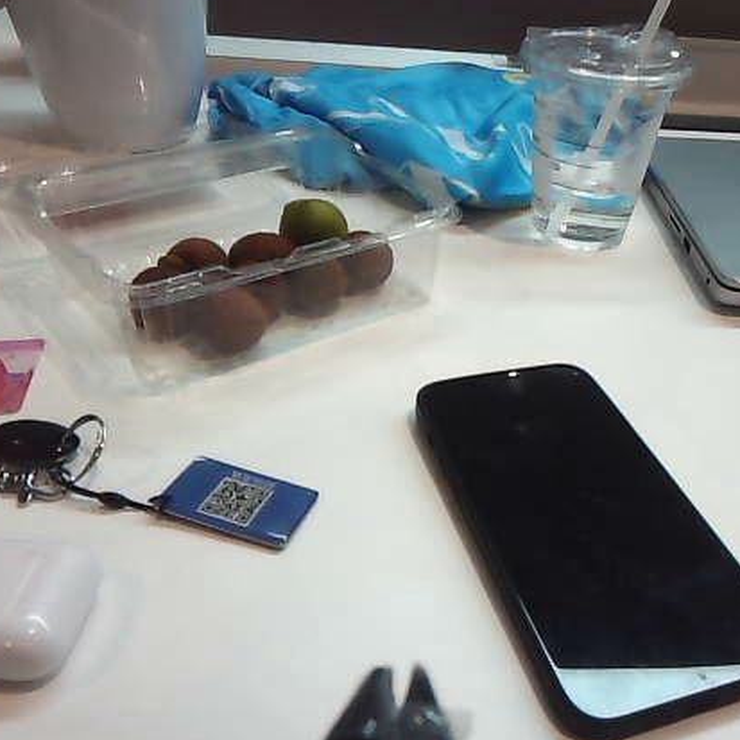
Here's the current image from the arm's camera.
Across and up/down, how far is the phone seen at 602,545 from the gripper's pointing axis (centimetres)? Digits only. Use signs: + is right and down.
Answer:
5, 11
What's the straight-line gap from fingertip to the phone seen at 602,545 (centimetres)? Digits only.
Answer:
19
